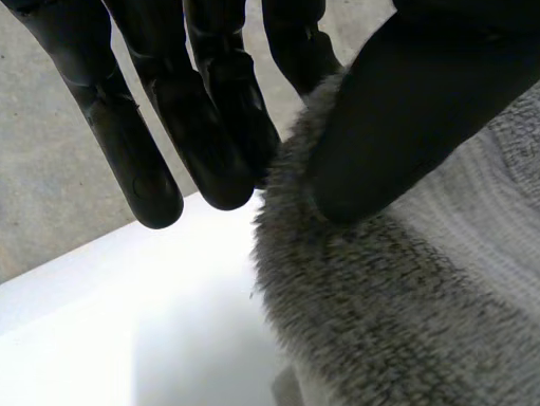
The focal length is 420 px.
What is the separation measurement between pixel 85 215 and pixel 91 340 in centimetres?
25.2

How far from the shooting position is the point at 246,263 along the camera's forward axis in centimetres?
29.8

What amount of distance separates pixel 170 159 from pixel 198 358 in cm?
33.8

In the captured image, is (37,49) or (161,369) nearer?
(161,369)

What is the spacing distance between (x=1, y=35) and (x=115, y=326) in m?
0.341

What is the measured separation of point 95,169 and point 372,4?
0.414 metres

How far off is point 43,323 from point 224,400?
224mm

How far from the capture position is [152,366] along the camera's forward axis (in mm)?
229

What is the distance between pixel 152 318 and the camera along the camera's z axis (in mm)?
277

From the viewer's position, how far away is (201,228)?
39.6cm

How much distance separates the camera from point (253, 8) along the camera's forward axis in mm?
507

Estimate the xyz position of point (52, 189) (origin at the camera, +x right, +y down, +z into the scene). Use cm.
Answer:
(-25.2, -1.5, 48.2)

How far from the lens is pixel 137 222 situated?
0.498 m

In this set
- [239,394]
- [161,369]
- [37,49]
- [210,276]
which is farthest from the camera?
[37,49]

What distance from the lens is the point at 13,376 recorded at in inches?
11.04

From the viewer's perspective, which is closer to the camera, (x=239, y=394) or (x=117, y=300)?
(x=239, y=394)

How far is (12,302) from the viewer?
41.3 centimetres

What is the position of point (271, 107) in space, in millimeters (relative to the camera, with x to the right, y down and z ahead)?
(2, -124, 542)

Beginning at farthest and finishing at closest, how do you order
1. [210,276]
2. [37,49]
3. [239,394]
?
[37,49] → [210,276] → [239,394]

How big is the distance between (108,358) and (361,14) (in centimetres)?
50.9

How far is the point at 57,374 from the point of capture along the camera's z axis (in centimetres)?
26.1

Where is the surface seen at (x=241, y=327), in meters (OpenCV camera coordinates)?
(-0.016, 0.070, 0.233)

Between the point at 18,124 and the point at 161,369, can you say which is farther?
the point at 18,124
